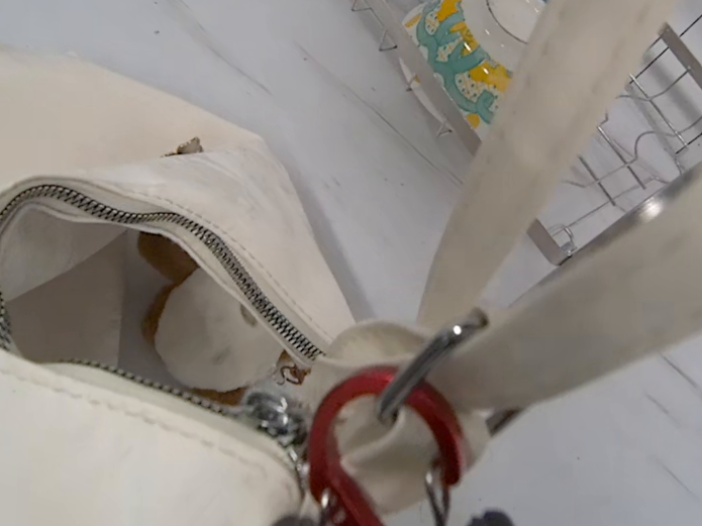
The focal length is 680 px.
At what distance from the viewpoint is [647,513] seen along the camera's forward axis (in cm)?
41.5

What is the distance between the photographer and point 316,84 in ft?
1.502

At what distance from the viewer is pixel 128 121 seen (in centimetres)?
33.8

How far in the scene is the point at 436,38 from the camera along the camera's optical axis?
40.2 centimetres

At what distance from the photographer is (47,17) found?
1.327ft

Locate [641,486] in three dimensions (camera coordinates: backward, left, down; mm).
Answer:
(-422, -177, 123)

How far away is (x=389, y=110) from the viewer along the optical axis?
1.554 ft

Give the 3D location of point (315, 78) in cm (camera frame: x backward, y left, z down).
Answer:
(-46.0, 2.4, -12.1)

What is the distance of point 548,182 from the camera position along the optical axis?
8.8 cm

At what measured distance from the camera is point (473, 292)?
0.099m

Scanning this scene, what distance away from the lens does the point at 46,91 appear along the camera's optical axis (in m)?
0.325
